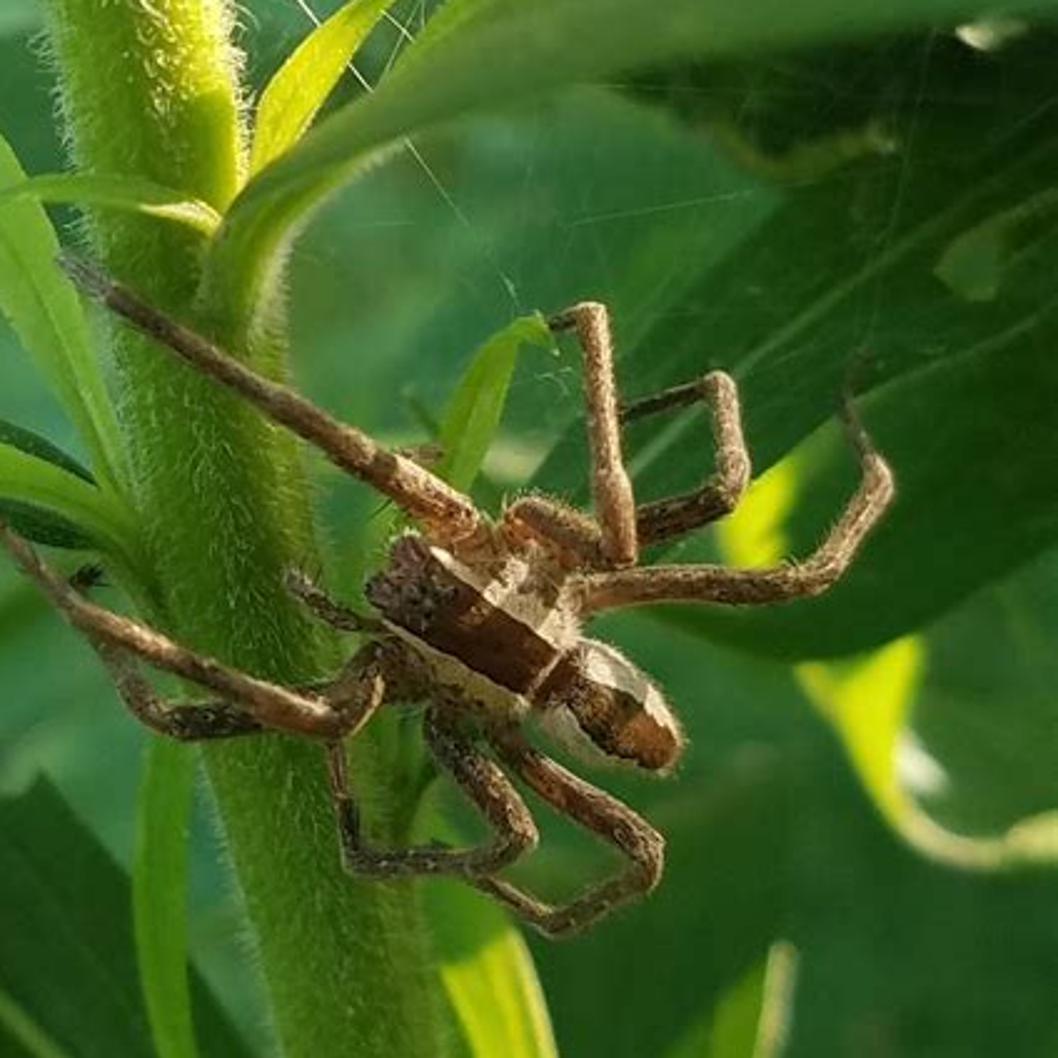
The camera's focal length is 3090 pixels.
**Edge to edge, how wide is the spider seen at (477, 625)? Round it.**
Around 0.05 metres.

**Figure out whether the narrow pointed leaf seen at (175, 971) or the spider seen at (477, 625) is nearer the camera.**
The narrow pointed leaf.

